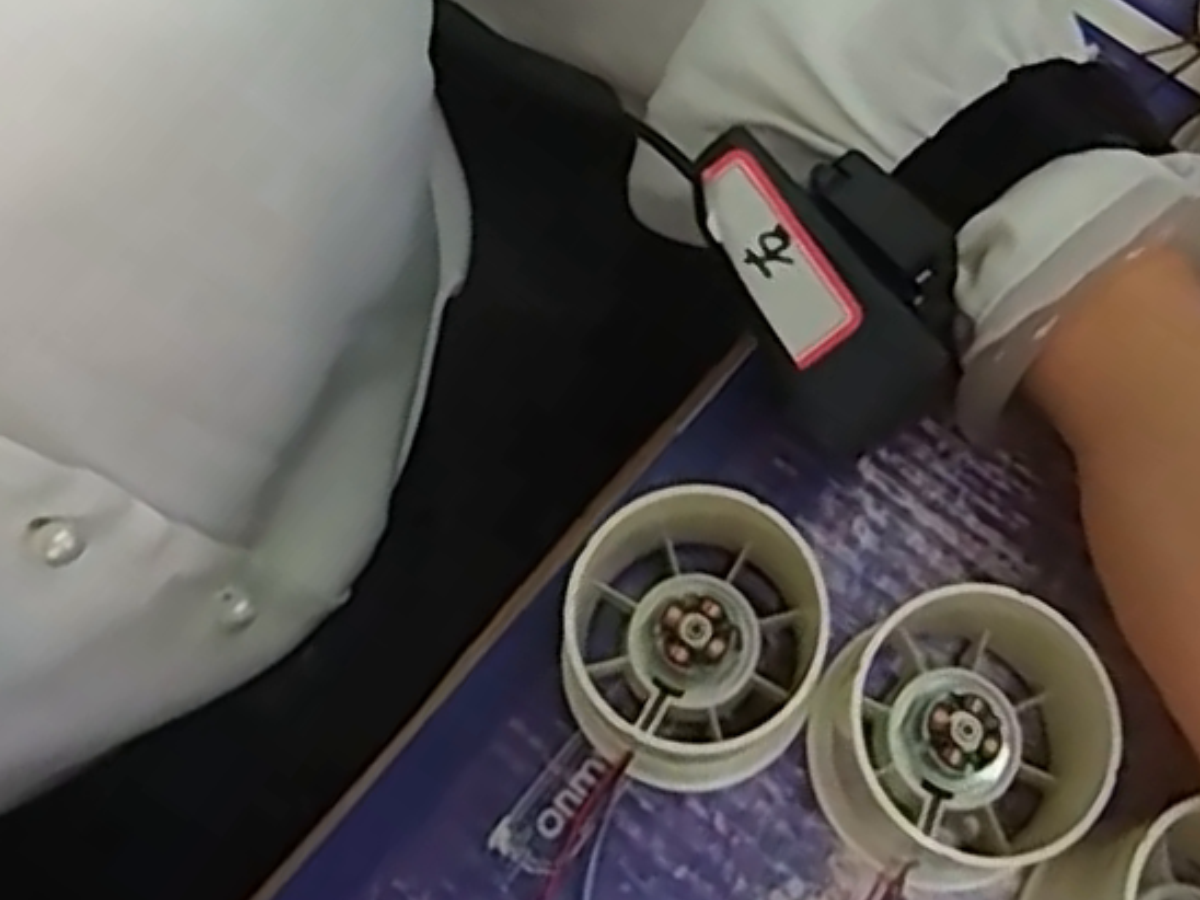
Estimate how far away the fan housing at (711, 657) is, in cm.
27.1
